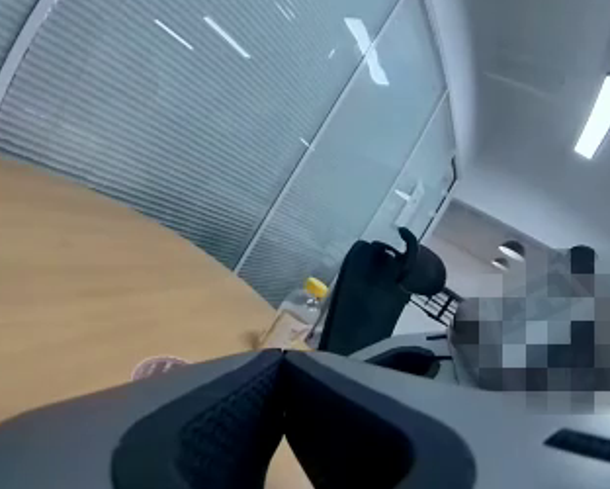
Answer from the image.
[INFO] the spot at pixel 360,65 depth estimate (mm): 1223
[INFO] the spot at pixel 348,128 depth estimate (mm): 1406
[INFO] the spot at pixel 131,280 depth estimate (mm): 487
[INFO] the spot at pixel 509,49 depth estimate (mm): 2179
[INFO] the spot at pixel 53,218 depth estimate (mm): 471
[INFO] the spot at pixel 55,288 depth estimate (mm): 341
